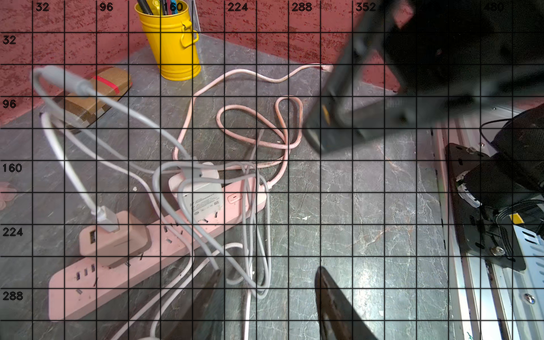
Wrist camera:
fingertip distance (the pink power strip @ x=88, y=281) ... 21 centimeters
